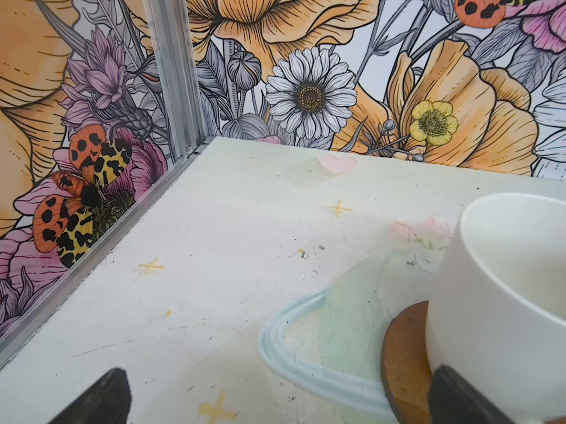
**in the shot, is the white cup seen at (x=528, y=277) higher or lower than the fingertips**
Higher.

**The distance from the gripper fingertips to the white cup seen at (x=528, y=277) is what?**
15.6 centimetres.

